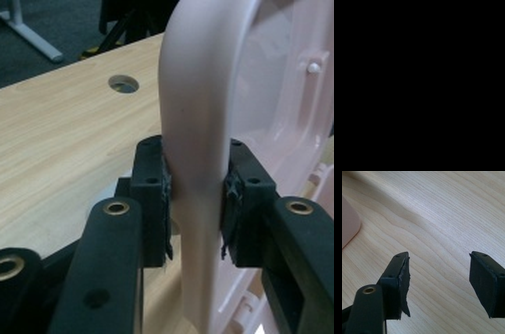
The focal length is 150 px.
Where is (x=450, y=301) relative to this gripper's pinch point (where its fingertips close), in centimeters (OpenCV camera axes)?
(1.8, 4.8, 5.2)

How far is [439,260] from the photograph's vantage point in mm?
178

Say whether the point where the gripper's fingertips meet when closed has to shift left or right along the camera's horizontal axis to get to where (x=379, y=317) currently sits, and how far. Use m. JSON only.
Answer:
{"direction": "left", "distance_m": 0.028}

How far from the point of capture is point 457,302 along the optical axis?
0.534 feet

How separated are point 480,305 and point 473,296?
0.012 meters

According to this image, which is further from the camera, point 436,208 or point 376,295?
point 436,208

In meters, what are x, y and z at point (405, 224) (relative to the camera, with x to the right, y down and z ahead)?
(-0.023, -0.037, 0.195)

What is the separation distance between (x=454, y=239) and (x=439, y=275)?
0.161 feet

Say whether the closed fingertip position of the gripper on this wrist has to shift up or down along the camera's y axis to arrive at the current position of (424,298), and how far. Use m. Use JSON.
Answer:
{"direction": "down", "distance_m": 0.045}

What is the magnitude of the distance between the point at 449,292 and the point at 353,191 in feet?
0.641

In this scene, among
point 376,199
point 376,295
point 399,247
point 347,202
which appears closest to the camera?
point 376,295

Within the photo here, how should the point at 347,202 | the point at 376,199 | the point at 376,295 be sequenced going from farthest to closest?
the point at 376,199 → the point at 347,202 → the point at 376,295

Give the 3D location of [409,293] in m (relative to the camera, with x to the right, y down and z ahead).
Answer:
(-0.016, 0.047, 0.170)

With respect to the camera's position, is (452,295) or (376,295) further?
(452,295)

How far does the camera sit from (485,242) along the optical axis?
0.179 m

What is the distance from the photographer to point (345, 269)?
0.183 m

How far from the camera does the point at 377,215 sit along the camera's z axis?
20.2 cm

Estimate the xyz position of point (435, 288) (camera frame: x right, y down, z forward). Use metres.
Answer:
(0.014, 0.042, 0.169)

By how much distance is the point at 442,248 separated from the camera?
0.595 ft

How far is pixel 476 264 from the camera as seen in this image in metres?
0.093

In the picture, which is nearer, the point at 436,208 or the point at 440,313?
the point at 440,313

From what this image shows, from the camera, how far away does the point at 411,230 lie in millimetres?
192

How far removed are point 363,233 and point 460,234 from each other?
0.126m

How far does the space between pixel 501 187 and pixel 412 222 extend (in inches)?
5.26

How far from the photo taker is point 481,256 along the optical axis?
93mm

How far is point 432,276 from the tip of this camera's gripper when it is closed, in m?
0.065

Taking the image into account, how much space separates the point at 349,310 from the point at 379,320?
0.024m
